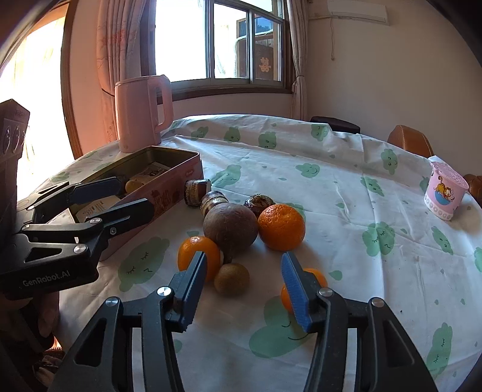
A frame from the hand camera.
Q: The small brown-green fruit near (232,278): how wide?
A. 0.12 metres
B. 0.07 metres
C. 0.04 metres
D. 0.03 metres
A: D. 0.03 metres
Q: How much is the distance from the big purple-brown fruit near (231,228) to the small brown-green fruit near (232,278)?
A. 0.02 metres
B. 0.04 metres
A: B. 0.04 metres
